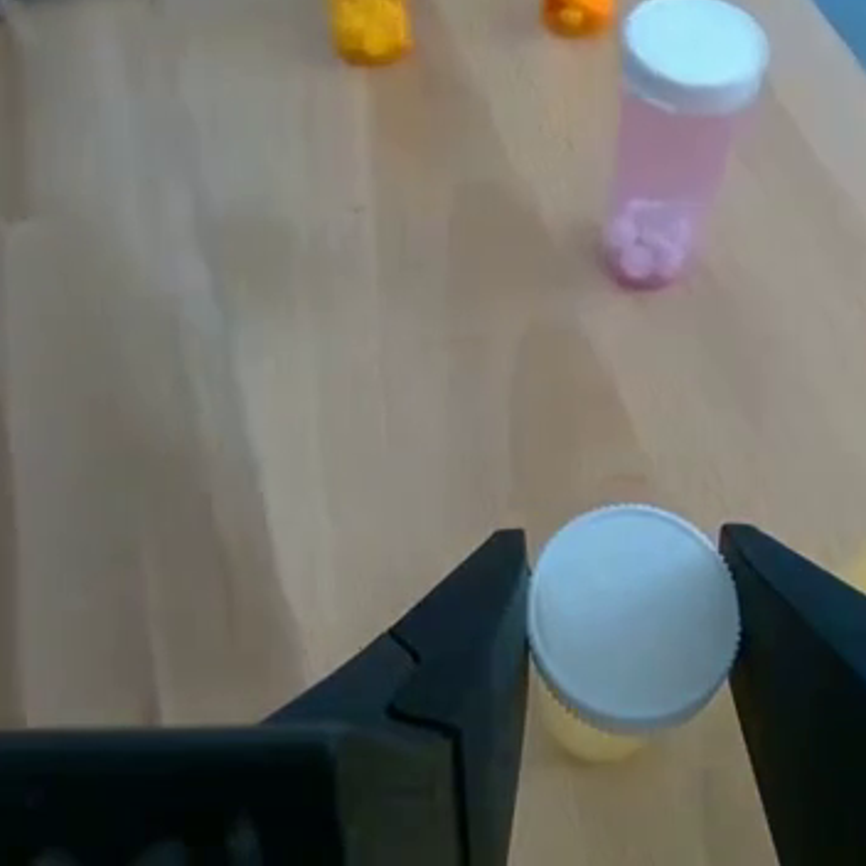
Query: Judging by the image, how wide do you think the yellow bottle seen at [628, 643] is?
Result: approximately 24 millimeters
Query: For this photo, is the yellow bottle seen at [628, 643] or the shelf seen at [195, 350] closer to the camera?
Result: the yellow bottle
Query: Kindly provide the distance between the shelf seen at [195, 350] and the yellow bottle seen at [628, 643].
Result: approximately 312 millimeters
